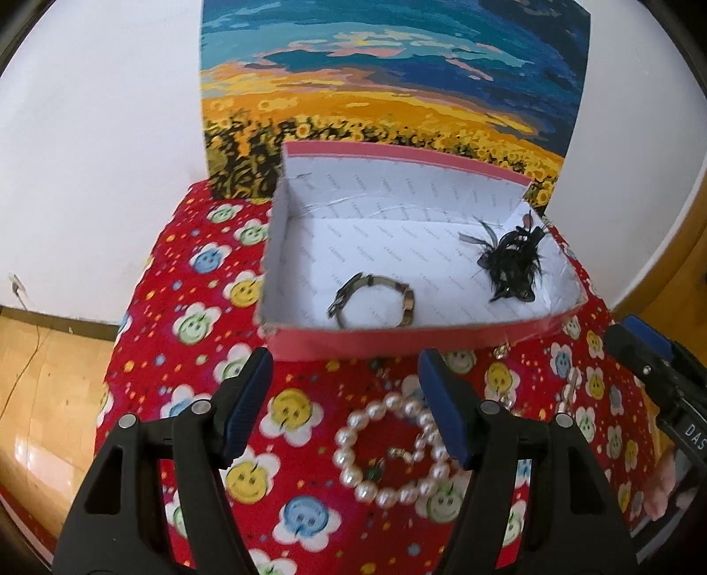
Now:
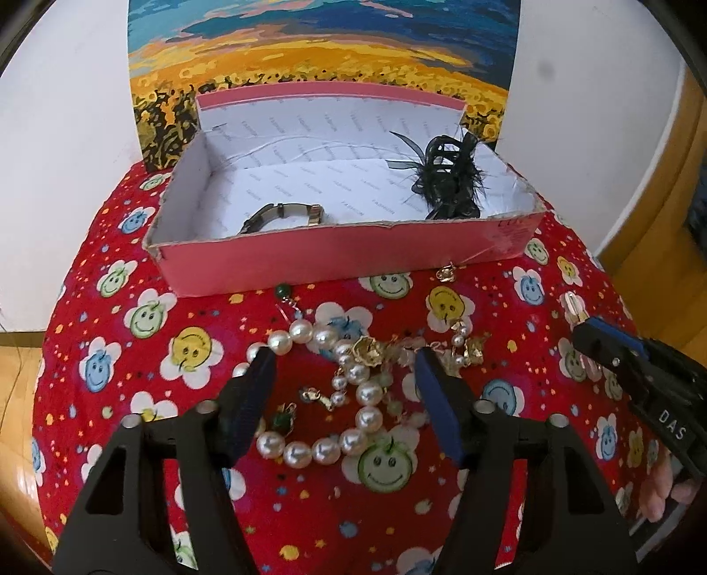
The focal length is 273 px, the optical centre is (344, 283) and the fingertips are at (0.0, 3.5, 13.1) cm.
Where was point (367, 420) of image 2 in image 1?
[439, 472]
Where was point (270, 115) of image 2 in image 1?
[356, 172]
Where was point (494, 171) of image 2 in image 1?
[548, 253]
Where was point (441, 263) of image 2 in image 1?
[499, 344]
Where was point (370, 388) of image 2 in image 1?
[442, 448]
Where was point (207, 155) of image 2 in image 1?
[287, 202]
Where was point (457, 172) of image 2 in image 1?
[522, 260]
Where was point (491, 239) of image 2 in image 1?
[541, 328]
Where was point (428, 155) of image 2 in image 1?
[502, 243]
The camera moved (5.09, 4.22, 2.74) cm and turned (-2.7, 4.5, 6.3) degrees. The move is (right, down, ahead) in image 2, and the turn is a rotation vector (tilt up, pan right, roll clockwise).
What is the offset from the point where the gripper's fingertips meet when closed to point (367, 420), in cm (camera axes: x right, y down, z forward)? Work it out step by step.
Same point in image 1: (439, 472)
Lens distortion: too large to triangulate
Estimated depth: about 11.8 cm
Right of the camera: about 1.1 cm
Down from the camera: about 6.5 cm
Offset = (right, down, depth) - fingertips = (1.1, 6.5, 11.8) - (0.0, 3.5, 13.1) = (1.1, 3.0, -1.3) cm
Would the fingertips close on that exact spot? no
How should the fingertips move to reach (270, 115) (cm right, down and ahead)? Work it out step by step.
Same point in image 1: (356, 172)
Lens distortion: too large to triangulate
Estimated depth: about 22.1 cm
Right of the camera: about -7.2 cm
Down from the camera: about -16.2 cm
Offset = (right, down, depth) - fingertips = (-7.2, -16.2, 22.1) - (0.0, 3.5, 13.1) = (-7.2, -19.7, 9.0) cm
Would the fingertips close on that exact spot? no
